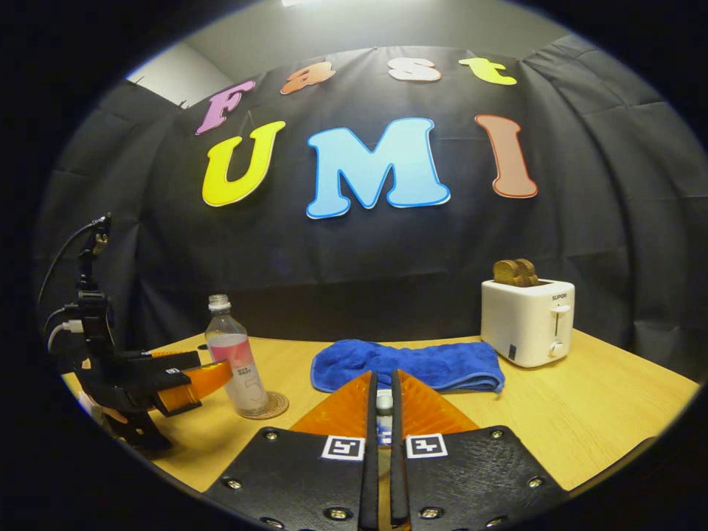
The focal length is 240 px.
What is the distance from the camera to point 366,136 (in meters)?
0.600

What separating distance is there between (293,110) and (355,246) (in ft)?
2.055

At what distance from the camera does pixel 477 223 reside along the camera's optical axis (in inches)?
21.43

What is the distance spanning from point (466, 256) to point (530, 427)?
47.8cm

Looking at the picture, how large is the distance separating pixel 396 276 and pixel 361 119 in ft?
1.829

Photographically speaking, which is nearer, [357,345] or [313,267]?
[357,345]

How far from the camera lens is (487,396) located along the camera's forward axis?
0.264 m

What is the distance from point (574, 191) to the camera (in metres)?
0.434

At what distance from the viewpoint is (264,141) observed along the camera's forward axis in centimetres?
62.2

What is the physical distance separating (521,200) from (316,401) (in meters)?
0.734

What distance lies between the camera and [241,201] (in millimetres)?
677

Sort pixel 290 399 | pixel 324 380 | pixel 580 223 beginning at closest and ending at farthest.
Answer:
pixel 290 399
pixel 324 380
pixel 580 223

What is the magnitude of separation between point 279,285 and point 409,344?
0.409 m

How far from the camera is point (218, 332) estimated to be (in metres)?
0.263

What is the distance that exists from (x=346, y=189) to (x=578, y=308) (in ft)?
2.570

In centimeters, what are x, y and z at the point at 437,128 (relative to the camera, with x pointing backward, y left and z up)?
(-55.6, -23.2, 46.5)

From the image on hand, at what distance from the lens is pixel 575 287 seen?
454 mm

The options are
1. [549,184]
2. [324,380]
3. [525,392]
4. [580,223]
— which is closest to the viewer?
[525,392]

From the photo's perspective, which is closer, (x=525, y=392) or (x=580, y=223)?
(x=525, y=392)

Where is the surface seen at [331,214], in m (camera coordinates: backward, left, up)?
(-0.615, 0.062, 0.155)

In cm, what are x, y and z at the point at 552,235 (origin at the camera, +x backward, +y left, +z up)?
(-50.0, -56.8, 10.6)

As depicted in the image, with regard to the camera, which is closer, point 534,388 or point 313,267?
point 534,388

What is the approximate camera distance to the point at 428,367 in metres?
0.369
